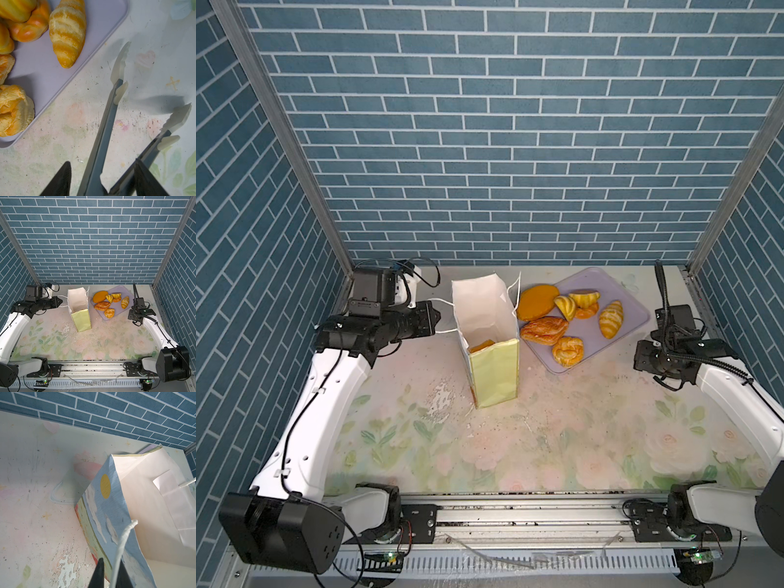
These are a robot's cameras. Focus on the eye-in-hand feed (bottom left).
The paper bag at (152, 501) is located 0.169 m from the end effector's fingertips.
